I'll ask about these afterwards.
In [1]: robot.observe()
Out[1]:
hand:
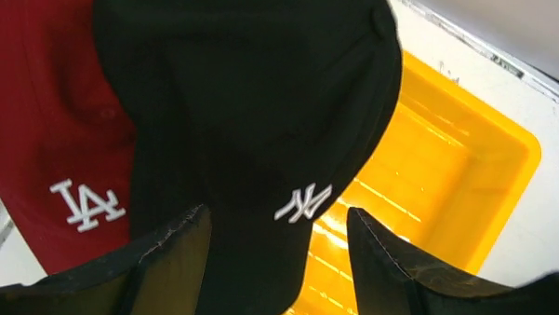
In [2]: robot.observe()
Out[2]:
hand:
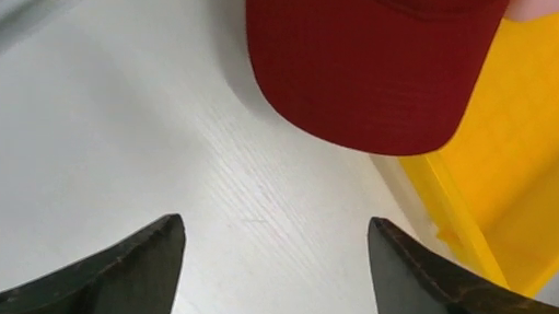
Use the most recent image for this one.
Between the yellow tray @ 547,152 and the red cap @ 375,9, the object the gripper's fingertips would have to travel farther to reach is the yellow tray.
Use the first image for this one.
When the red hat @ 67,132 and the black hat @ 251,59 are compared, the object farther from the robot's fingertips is the red hat.
